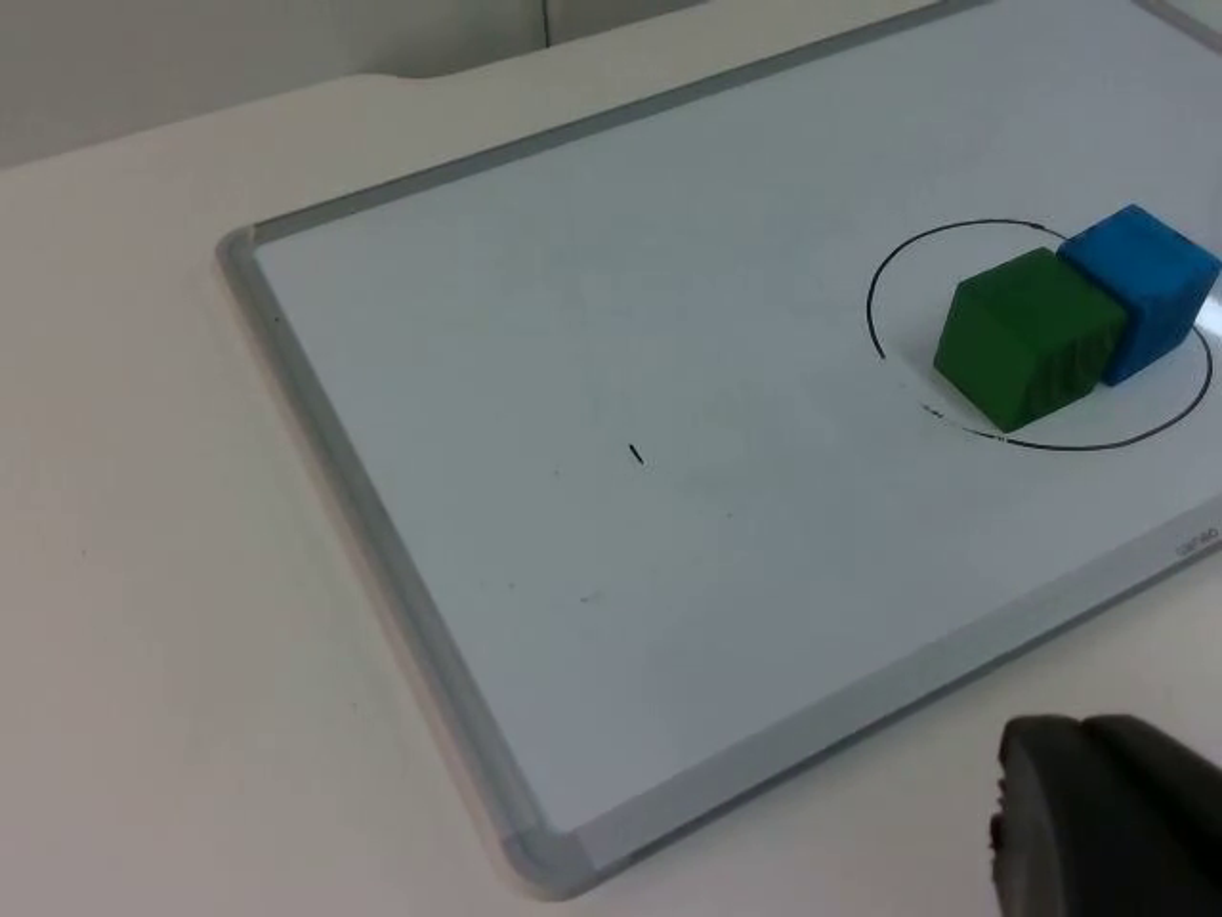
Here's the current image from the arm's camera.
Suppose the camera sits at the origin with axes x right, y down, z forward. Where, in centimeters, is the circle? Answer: (14.4, -9.7, 57.5)
